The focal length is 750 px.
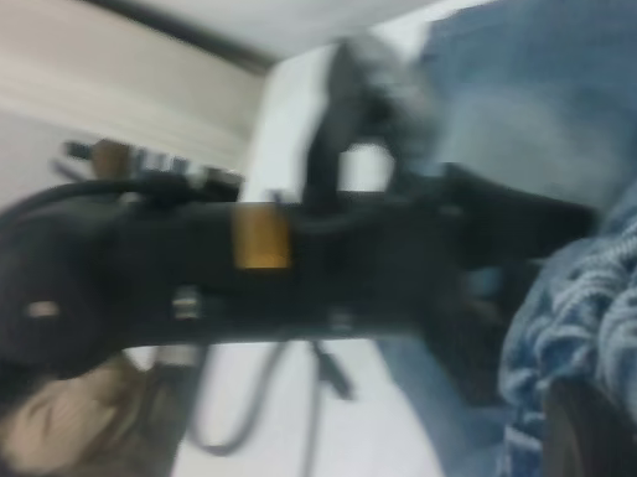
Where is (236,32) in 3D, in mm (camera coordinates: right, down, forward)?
(-104, -259, 952)

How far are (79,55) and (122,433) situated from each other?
123.7 cm

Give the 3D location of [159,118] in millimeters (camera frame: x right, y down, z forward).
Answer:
(-203, -154, 970)

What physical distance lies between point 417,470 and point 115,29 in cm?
68.9

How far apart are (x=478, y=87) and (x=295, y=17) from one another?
0.42 meters

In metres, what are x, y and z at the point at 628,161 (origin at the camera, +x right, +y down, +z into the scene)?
(0.151, -0.037, 0.365)

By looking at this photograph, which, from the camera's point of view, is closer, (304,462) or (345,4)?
(304,462)

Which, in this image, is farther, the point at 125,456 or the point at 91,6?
the point at 125,456

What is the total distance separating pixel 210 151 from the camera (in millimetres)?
1047

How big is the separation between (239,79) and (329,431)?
58.5 cm

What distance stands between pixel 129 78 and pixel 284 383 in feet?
1.56

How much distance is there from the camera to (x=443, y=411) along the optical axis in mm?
441

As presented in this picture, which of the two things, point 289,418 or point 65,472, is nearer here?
point 289,418

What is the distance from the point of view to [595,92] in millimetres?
397

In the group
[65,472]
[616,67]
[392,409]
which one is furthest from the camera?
[65,472]

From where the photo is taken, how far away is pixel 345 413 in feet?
1.85

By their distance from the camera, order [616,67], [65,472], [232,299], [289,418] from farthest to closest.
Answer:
[65,472] → [289,418] → [616,67] → [232,299]

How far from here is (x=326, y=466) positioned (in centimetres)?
57.1

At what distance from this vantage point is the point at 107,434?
190.1 centimetres

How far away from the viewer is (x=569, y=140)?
402 mm

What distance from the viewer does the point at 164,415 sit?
1.96 metres

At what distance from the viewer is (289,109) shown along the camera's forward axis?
855mm

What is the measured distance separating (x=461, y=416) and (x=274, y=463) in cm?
27.1
